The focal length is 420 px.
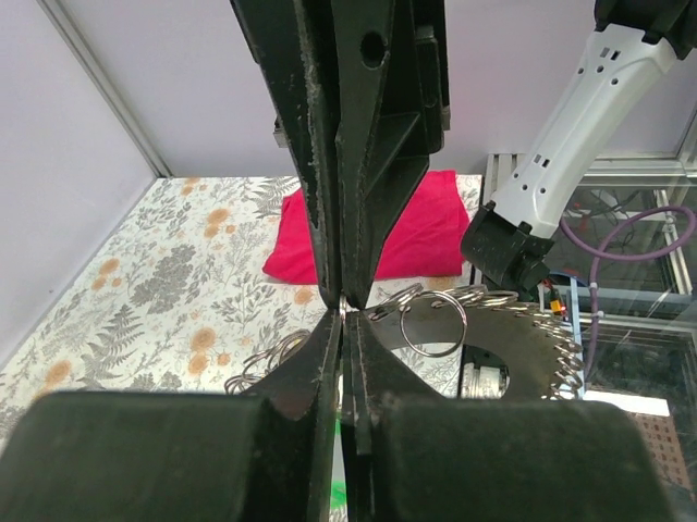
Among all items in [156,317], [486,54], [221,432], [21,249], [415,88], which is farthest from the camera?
[21,249]

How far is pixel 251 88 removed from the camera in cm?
77.6

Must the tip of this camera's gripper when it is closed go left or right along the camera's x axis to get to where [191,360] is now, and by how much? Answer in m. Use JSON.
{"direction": "left", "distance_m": 0.225}

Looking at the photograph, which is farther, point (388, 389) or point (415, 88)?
point (415, 88)

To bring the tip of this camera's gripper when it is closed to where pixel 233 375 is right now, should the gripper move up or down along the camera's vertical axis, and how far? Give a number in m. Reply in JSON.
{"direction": "down", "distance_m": 0.129}

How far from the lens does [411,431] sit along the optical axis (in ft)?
0.104

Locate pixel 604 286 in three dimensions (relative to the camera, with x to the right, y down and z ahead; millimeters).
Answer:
(329, 26, 544)

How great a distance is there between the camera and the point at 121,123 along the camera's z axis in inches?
34.99

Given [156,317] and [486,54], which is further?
[156,317]

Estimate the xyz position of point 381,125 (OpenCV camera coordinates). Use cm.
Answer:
(1.1, -5.3, 15.9)

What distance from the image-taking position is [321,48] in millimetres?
125

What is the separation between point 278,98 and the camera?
0.432 ft

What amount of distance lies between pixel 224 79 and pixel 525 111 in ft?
1.745

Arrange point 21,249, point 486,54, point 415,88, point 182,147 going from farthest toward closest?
point 182,147, point 21,249, point 486,54, point 415,88

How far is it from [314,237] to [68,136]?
858mm

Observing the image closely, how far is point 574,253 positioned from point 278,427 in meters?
0.622

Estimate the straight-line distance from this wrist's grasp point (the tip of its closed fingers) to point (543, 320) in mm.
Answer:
83

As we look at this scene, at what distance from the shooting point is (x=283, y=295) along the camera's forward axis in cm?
64.4

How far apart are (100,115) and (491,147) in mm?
765

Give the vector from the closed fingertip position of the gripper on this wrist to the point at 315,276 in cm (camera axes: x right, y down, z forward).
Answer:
(-5.1, -0.3, 49.7)

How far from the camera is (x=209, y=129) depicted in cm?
87.1

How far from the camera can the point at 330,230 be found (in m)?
0.134

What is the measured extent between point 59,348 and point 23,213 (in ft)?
0.804

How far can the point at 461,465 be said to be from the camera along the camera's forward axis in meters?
0.030

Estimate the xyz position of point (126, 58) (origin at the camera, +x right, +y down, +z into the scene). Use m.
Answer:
(-0.423, -0.394, 0.788)

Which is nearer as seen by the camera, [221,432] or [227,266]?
[221,432]

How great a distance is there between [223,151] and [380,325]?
2.782 ft
